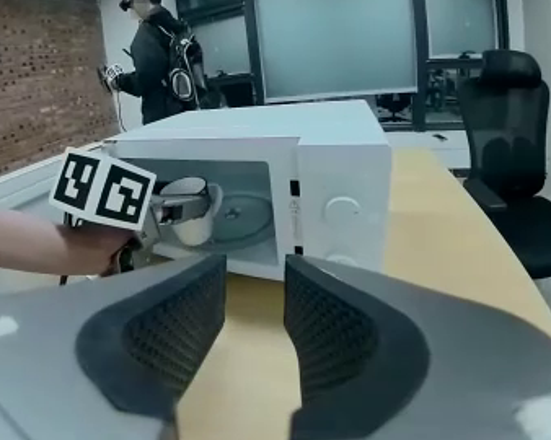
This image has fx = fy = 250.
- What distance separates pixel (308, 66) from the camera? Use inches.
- 81.7 in
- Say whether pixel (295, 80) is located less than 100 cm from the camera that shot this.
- no
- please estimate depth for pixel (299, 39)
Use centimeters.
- 194.7 cm
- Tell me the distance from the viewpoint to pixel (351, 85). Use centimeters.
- 208.2 cm
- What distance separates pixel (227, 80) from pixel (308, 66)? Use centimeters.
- 91.7 cm
